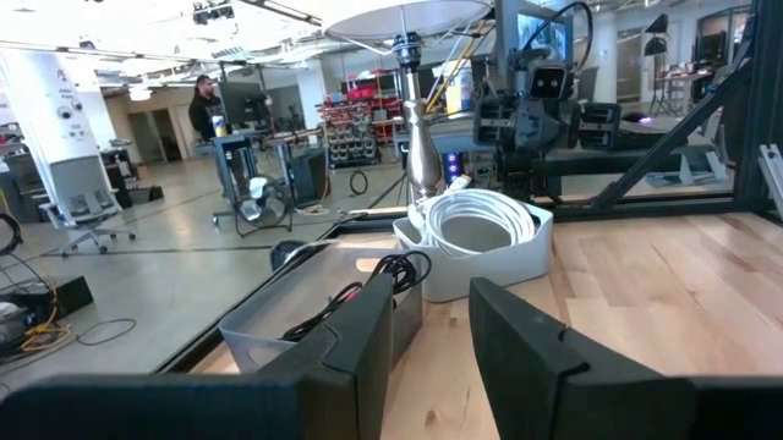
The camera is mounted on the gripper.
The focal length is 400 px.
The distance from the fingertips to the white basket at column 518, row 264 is 33 cm.
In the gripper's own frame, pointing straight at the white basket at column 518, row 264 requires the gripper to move down.
